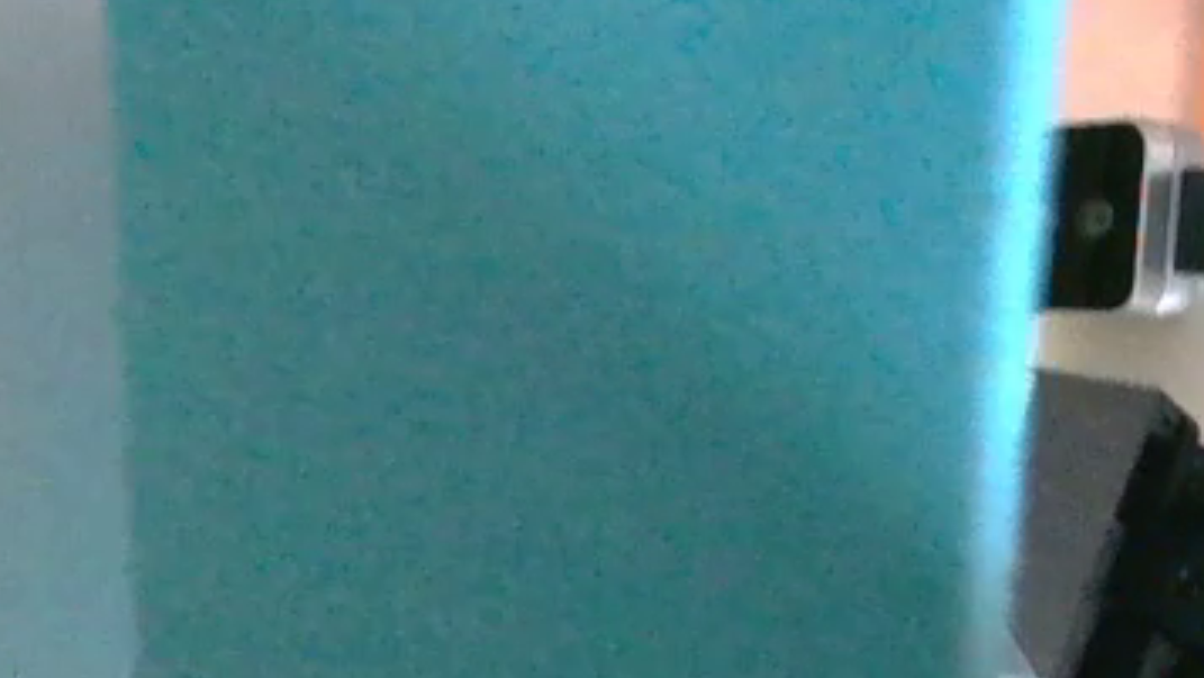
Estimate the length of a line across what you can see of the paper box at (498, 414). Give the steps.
True size ≈ 3.2 cm
Edges: (129, 414), (1020, 414)
Size in pixels = 1020 − 129 = 891 px
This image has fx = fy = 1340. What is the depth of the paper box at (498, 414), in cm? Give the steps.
Depth = focal length × true size / size in pixels = 1340 × 3.2 / 891 = 4.8 cm
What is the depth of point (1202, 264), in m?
0.276
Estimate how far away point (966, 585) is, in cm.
4.6
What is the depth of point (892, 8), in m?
0.043
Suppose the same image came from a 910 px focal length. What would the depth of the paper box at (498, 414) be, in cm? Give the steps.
Depth = focal length × true size / size in pixels = 910 × 3.2 / 891 = 3.3 cm
